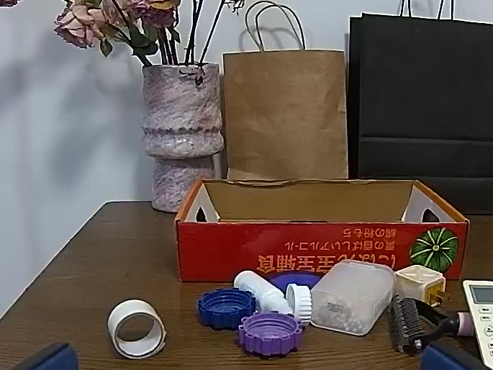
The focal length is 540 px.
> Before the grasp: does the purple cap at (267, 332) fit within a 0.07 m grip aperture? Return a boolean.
True
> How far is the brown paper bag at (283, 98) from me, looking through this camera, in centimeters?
Depth: 87.9 cm.
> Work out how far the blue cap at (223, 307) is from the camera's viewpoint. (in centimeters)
About 50.3 cm from the camera.
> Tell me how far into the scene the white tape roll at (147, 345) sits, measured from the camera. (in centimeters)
44.5 cm, roughly.
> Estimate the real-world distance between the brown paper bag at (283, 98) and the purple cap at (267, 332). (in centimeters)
Somewhere around 52.4 cm.
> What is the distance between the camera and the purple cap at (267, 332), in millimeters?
445 mm from the camera.
